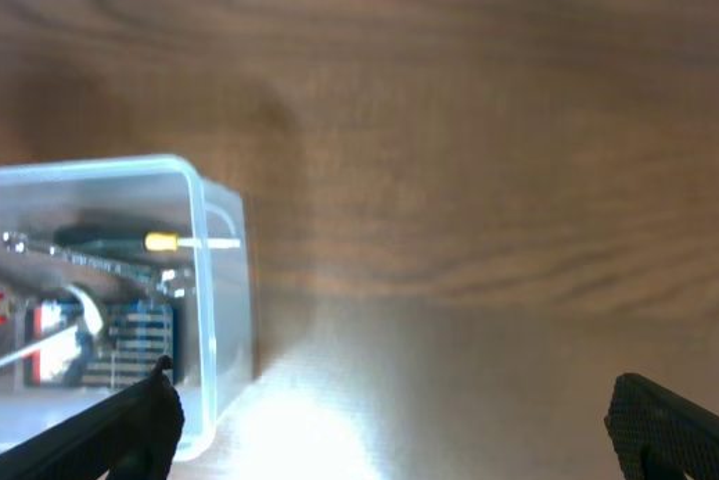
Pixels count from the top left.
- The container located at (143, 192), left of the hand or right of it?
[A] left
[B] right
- A
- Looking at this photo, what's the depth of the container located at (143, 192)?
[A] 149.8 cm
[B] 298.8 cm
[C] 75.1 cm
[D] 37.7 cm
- D
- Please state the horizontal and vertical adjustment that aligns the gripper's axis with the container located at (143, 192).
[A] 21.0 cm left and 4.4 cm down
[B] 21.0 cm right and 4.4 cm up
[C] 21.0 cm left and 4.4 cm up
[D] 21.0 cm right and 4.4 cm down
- A
